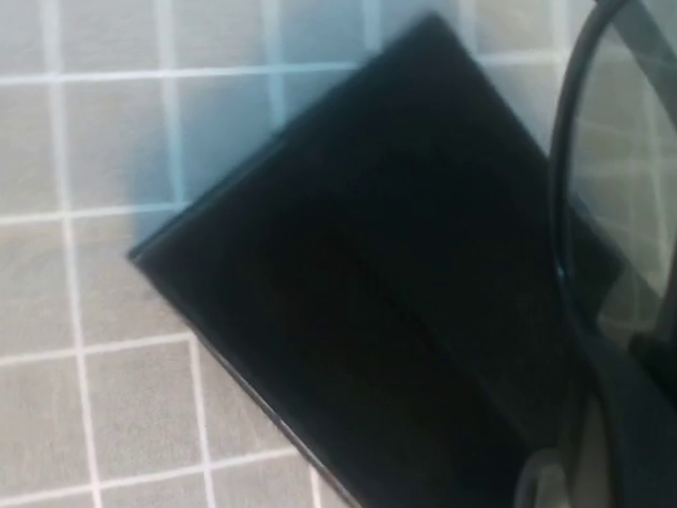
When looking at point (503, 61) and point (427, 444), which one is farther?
point (503, 61)

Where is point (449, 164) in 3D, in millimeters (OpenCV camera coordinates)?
(41, -33, 284)

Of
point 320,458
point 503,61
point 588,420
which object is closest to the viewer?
point 588,420

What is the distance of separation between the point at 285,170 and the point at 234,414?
0.305 feet

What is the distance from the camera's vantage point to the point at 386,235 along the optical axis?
276mm

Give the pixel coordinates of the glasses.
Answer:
(638, 150)

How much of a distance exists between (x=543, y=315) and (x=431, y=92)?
3.65 inches

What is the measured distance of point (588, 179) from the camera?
0.316m

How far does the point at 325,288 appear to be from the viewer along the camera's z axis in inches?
10.67

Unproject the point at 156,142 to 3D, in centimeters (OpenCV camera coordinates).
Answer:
(-6.6, -4.1, 28.2)

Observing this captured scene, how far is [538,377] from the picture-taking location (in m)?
0.288

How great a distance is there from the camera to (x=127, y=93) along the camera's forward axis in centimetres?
28.0

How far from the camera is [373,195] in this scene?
0.276 meters

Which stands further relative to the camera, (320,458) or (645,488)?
(320,458)

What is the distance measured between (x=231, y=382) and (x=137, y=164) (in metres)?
0.087

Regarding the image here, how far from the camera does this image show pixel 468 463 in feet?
0.925

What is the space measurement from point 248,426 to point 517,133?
0.490ft

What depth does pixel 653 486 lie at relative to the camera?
3.21 inches

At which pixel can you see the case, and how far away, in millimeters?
[361,292], 274 millimeters
